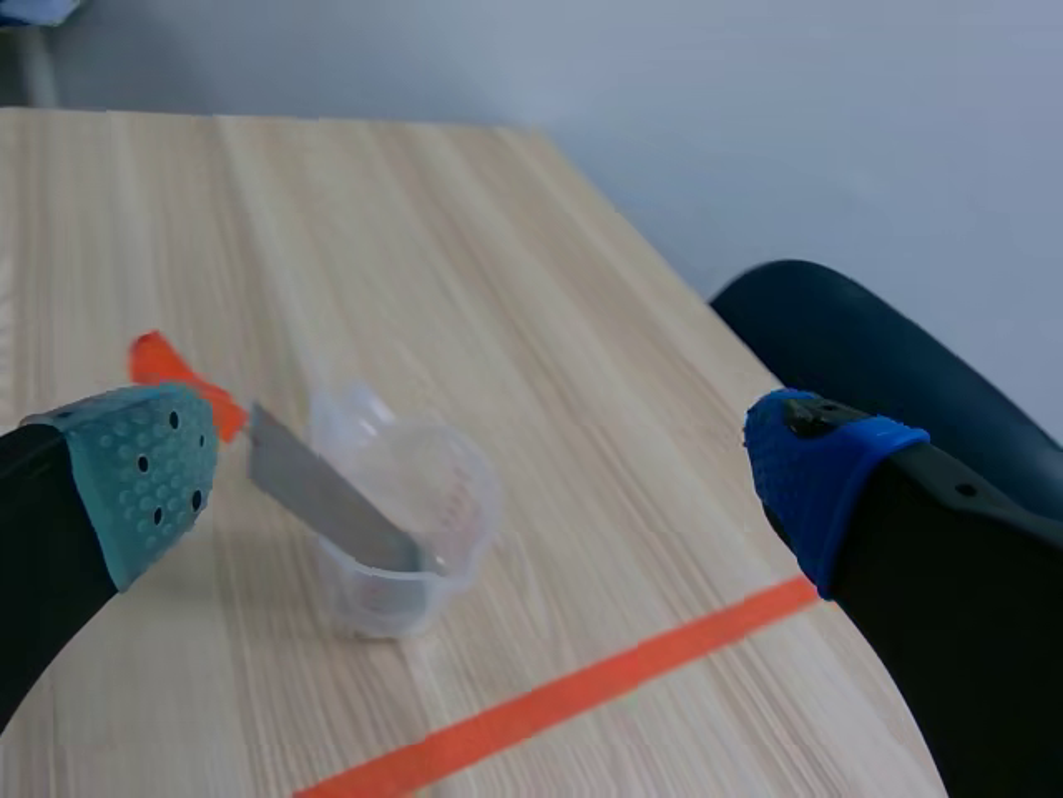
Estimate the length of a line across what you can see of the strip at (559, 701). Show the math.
Actual size ≈ 1.9 cm
Edge pixels: (551, 682), (567, 718)
Size in pixels = √((567 − 551)² + (718 − 682)²) = 39 px
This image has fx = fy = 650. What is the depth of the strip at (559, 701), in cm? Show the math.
Distance = focal length × actual size ÷ size in pixels = 650 × 1.9 ÷ 39 = 31.7 cm
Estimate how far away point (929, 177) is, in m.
0.799
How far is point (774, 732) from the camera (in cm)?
35.1
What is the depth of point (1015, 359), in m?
0.951
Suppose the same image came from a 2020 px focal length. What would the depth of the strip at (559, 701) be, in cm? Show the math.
Distance = focal length × actual size ÷ size in pixels = 2020 × 1.9 ÷ 39 = 98.4 cm
